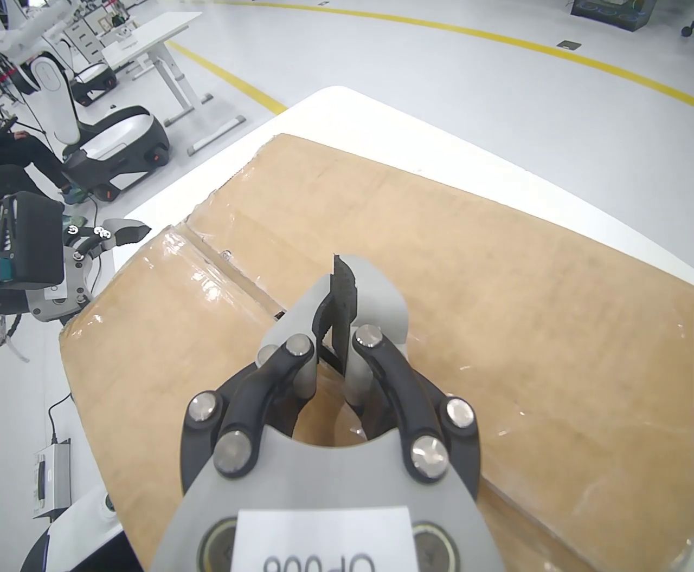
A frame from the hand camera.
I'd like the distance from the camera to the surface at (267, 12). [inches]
121.3 in

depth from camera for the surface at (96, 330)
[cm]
17.0 cm

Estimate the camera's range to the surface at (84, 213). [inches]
70.3 in

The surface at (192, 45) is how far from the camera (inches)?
125.5 in

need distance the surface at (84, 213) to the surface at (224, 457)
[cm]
250.7 cm

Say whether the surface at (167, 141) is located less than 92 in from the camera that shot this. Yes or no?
Yes

